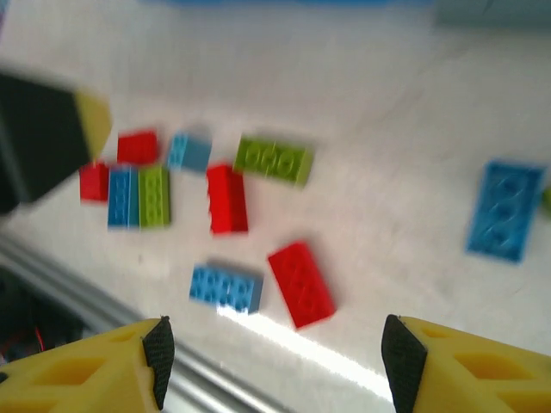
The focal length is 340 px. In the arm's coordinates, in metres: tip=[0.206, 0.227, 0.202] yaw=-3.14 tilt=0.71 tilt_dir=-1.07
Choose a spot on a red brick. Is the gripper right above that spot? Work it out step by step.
Red brick: at (300, 282)
Going straight down, the gripper lands at: (367, 283)
Gap right in the picture ≈ -0.050 m
Gap up in the picture ≈ 0.001 m
Picture right, in the arm's axes = (cos(yaw), sin(yaw)) = (cos(-3.14), sin(-3.14)) = (-1.000, -0.002)
Picture up, in the arm's axes = (-sin(yaw), cos(yaw)) = (0.002, -1.000)
Move = gap right × picture right + gap up × picture up = -0.050 × (-1.000, -0.002) + 0.001 × (0.002, -1.000) = (0.050, -0.001) m
New position = tip + move = (0.206, 0.227) + (0.050, -0.001) = (0.256, 0.226) m
Length of the move = √(0.050² + (-0.001)²) = 0.050 m
Lined up (within 0.02 m)? 0.050 ≥ 0.02, so no
